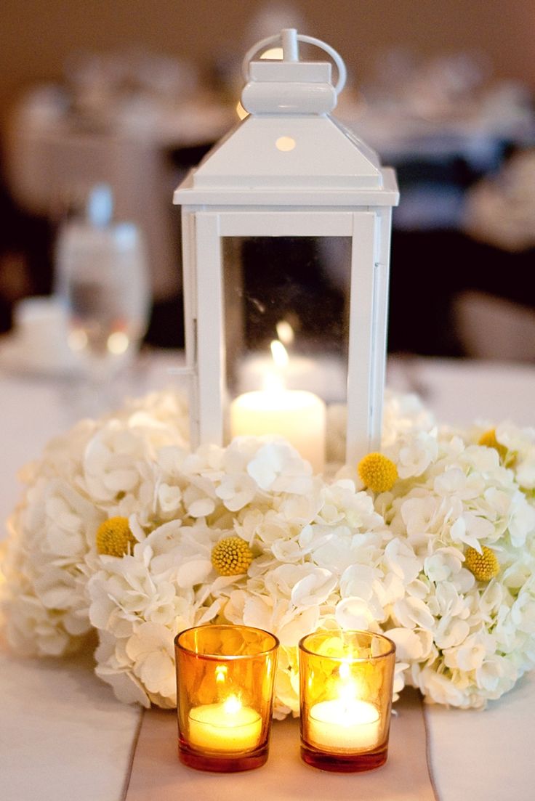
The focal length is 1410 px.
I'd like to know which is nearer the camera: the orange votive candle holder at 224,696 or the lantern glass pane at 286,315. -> Measured from the camera, the closer of the orange votive candle holder at 224,696 and the lantern glass pane at 286,315 is the orange votive candle holder.
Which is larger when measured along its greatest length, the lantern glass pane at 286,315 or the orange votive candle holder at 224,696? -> Measured along its longest side, the larger of the lantern glass pane at 286,315 and the orange votive candle holder at 224,696 is the lantern glass pane.
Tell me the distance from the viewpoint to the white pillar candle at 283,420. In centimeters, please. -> The depth of the white pillar candle at 283,420 is 88.5 centimeters.
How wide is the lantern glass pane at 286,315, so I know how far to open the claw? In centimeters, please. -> The width of the lantern glass pane at 286,315 is 7.7 centimeters.
